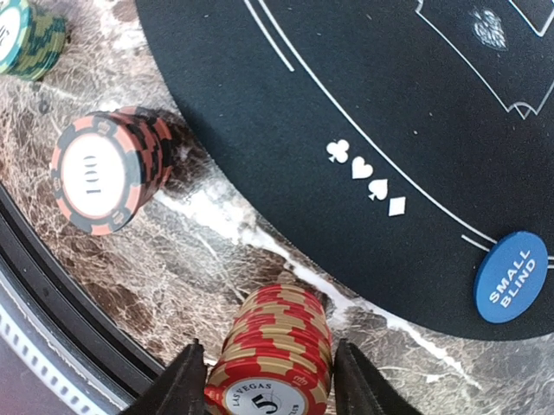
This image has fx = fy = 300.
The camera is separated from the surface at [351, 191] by 11.2 cm.
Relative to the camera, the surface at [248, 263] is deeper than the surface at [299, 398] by 4.9 cm.
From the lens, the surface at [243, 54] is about 10.5 cm away.
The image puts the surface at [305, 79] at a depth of 10.5 cm.
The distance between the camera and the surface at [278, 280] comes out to 12.5 cm.
